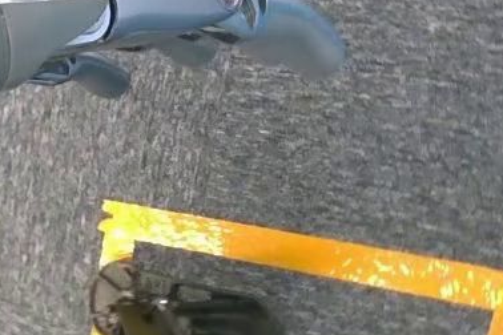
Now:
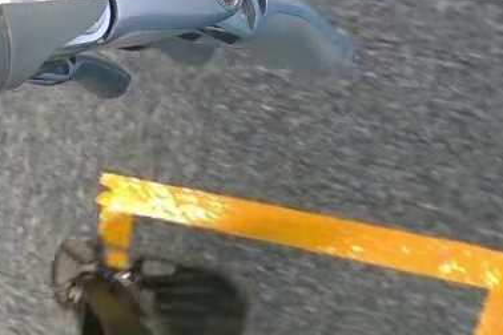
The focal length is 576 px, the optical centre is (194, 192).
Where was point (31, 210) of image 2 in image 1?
[35, 238]
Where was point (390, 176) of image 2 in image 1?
[388, 197]
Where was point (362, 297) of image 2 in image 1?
[364, 320]
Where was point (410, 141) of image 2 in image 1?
[407, 161]
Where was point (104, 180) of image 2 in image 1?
[106, 207]
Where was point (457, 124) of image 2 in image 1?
[453, 143]
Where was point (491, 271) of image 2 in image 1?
[495, 292]
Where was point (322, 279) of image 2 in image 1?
[323, 303]
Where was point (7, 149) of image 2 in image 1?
[12, 178]
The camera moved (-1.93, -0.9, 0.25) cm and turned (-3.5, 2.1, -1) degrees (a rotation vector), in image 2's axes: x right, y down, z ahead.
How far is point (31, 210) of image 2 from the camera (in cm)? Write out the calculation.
Same point in image 1: (35, 238)
Lens distortion: small
Corrected for the turn = (35, 238) rotated by (3.5, -2.1, 1) degrees = (12, 200)
Shift in x = 12 - 31 = -19 px
Pixels from centre = 12 - 194 = -182 px
Depth = (focal length × move right - pixels from centre × move ahead) / shift = (576 × (-1.93) - (-182) × 0.25) / (-19) = (-1111.68 - (-45.5)) / (-19) = -1066.18 / (-19) = 56.1 cm
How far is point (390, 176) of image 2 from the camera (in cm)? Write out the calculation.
Same point in image 1: (388, 197)
Lens distortion: small
Corrected for the turn = (388, 197) rotated by (3.5, -2.1, 1) degrees = (365, 165)
Shift in x = 365 - 390 = -25 px
Pixels from centre = 365 - 194 = 171 px
Depth = (focal length × move right - pixels from centre × move ahead) / shift = (576 × (-1.93) - 171 × 0.25) / (-25) = (-1111.68 - 42.75) / (-25) = -1154.43 / (-25) = 46.2 cm
